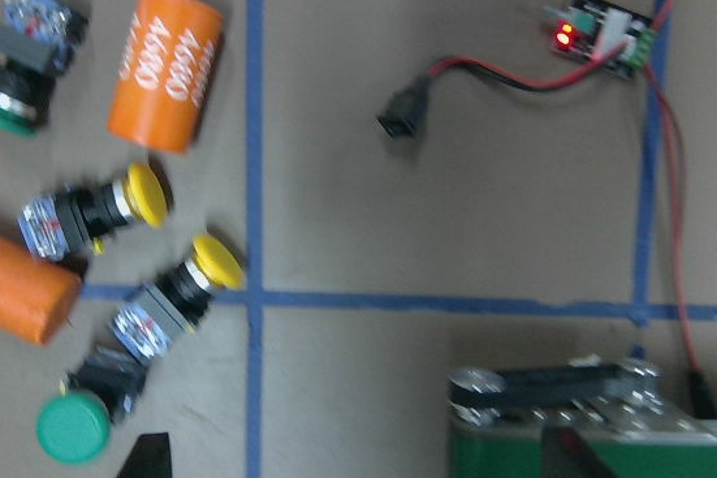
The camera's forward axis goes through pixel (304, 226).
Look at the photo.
From the gripper's fingertips, what is the position of the orange cylinder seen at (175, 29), in millimeters? Axes: x forward, y left, z up.
(152, 79, 159)
